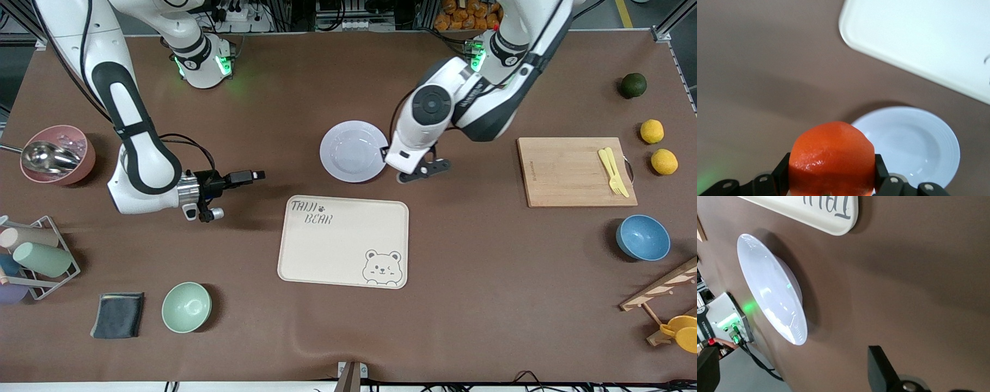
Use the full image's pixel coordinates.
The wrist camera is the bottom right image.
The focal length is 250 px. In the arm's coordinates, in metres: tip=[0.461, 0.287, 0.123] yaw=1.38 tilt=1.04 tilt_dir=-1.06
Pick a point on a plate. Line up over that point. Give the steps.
Plate: at (772, 289)
Where the gripper would land: (908, 269)
Offset right in the image ~ -0.241 m
Offset up in the image ~ -0.224 m
Image right, in the arm's axes = (cos(yaw), sin(yaw)) = (cos(1.38), sin(1.38)) = (0.190, 0.982)
Image up, in the arm's axes = (-sin(yaw), cos(yaw)) = (-0.982, 0.190)
Move = offset right * image right + offset up * image up = -0.241 * (0.190, 0.982) + (-0.224) * (-0.982, 0.190) = (0.174, -0.279) m
New position = tip + move = (0.461, 0.287) + (0.174, -0.279) = (0.635, 0.008) m
Length of the move = sqrt(0.174**2 + (-0.279)**2) = 0.329 m
Lined up before the move (within 0.02 m)? 0.329 >= 0.02, so no
